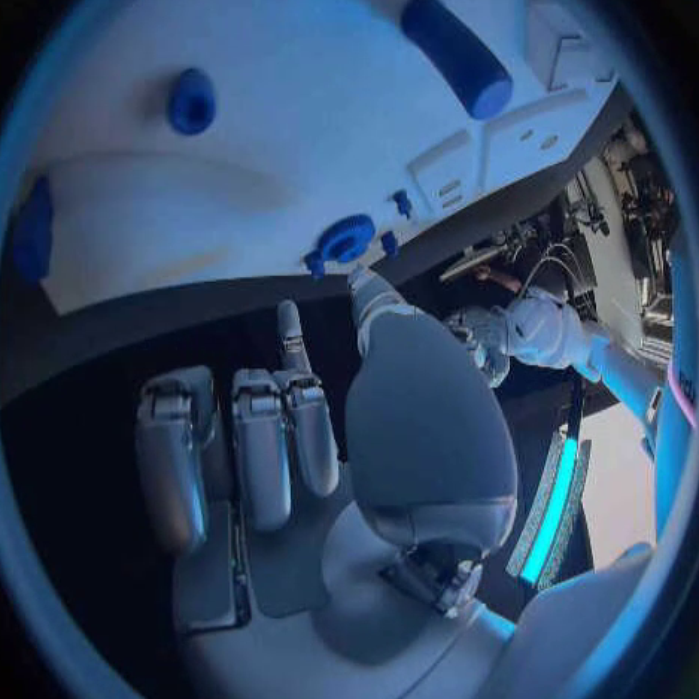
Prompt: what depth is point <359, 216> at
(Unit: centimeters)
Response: The depth is 17.0 cm.

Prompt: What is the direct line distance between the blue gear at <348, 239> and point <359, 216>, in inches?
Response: Just about 0.8 in.

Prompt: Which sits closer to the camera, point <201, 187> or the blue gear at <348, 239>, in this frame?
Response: Point <201, 187>, by the look of it.

